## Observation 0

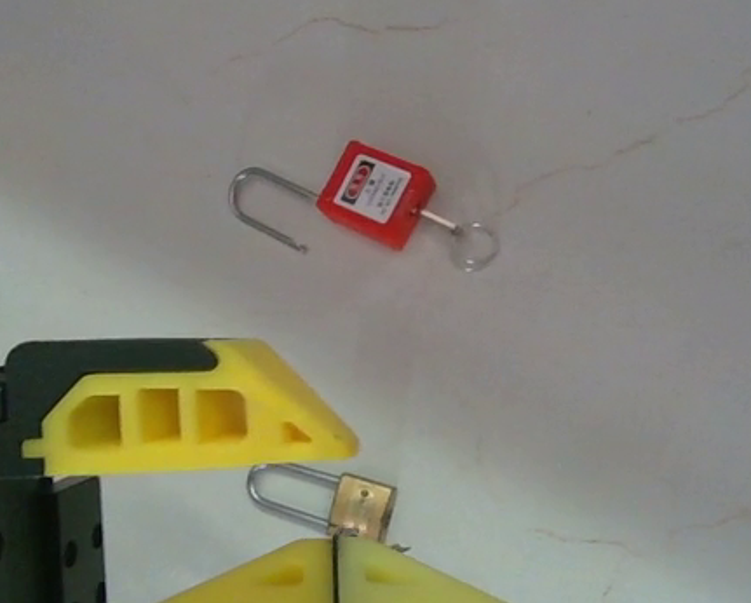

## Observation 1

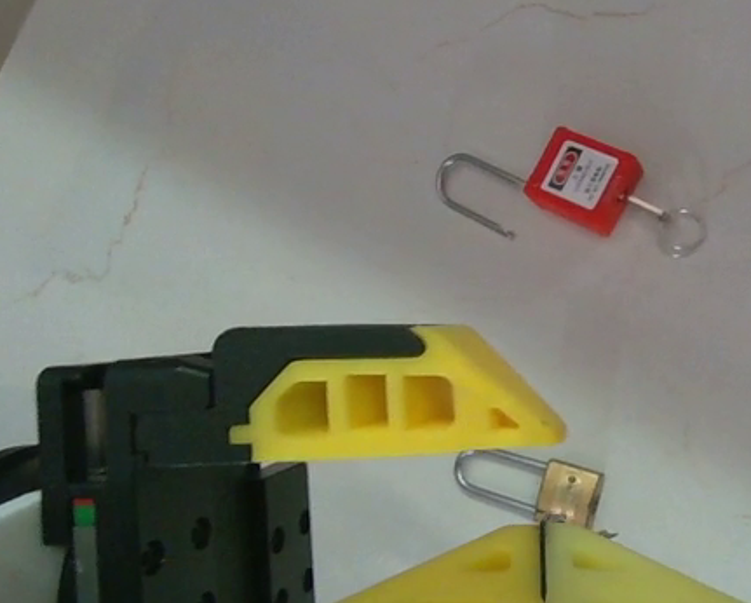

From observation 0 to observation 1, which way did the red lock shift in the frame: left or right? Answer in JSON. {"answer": "right"}
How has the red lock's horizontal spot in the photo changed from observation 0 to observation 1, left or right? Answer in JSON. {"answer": "right"}
